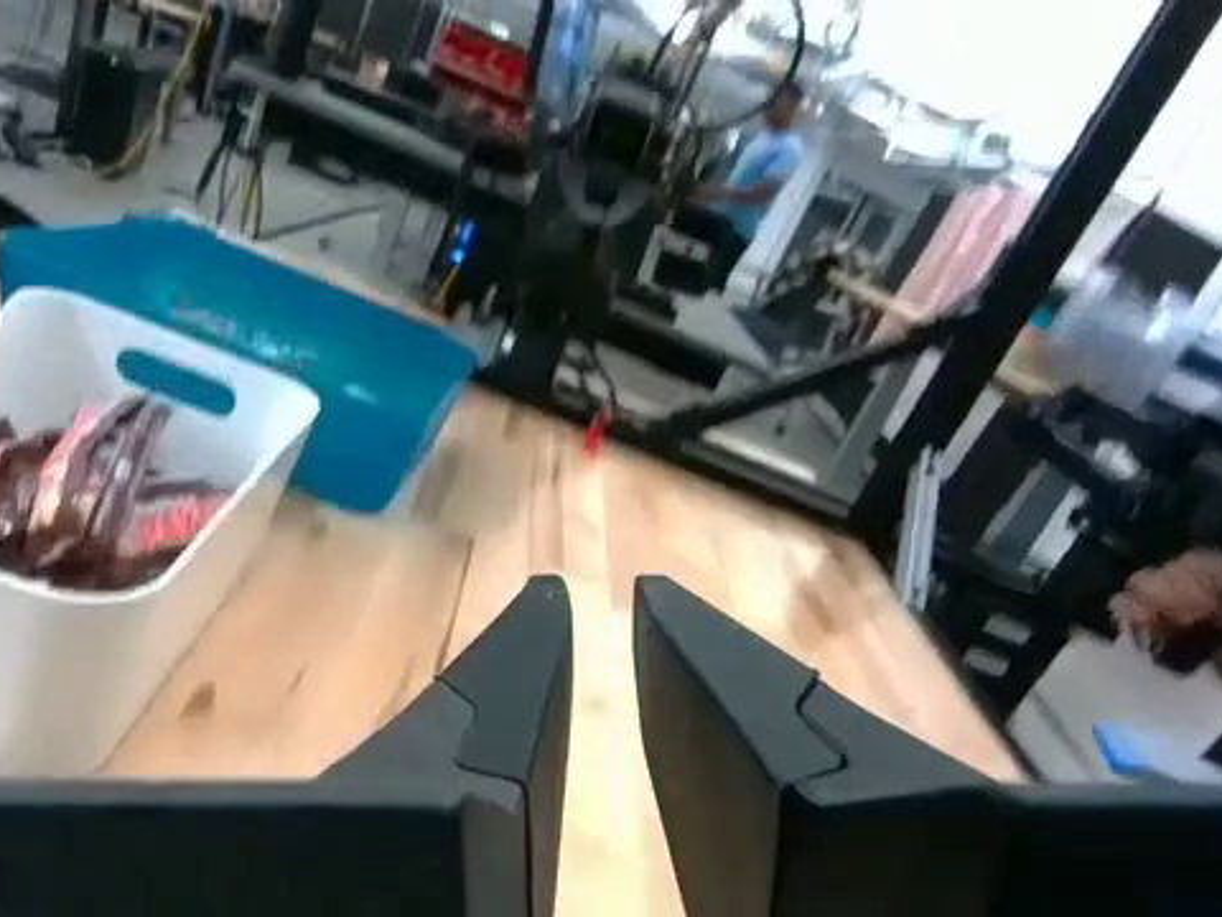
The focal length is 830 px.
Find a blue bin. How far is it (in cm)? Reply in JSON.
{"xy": [383, 365], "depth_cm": 61.2}
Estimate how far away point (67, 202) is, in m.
3.407
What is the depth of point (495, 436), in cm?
64.6
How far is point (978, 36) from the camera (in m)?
3.347
